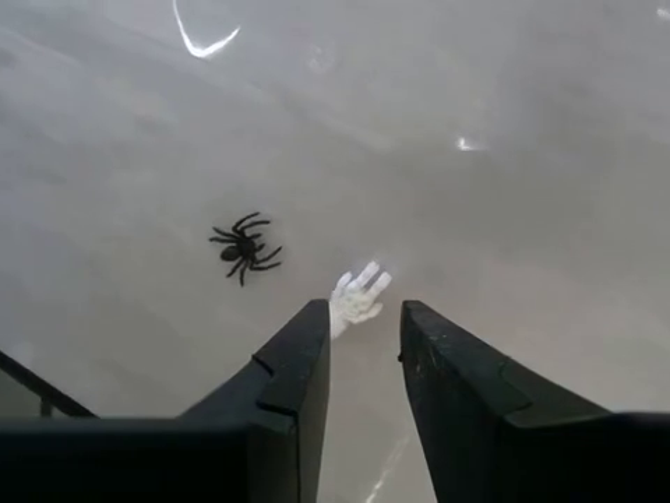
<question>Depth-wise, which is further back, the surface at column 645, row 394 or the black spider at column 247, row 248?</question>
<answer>black spider at column 247, row 248</answer>
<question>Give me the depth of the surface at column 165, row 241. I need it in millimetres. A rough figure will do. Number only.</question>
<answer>206</answer>
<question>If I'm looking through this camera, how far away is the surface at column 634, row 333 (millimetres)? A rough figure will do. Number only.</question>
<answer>141</answer>
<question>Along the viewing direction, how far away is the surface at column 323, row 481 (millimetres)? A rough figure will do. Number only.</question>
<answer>210</answer>
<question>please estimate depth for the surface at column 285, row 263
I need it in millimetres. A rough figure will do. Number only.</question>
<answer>184</answer>
